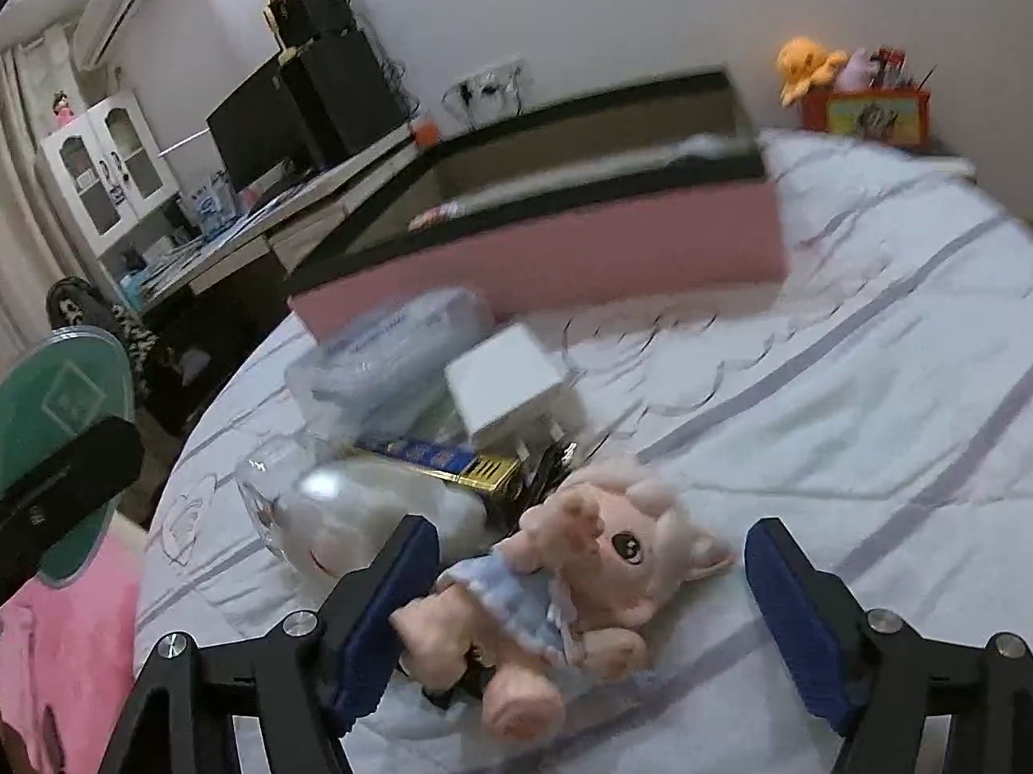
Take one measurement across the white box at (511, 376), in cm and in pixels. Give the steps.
Actual size ~ 3.7 cm
Endpoints: (458, 411), (547, 353)
Size in the image = sqrt((547 - 458)**2 + (411 - 353)**2) = 106 px
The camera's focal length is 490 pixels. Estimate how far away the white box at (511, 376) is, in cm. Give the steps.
Distance from the camera = focal length * actual size / size in the image = 490 * 3.7 / 106 = 17.1 cm
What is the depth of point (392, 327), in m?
0.186
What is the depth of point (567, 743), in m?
0.093
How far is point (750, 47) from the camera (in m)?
0.999
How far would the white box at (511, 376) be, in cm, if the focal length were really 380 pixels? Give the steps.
Distance from the camera = focal length * actual size / size in the image = 380 * 3.7 / 106 = 13.3 cm
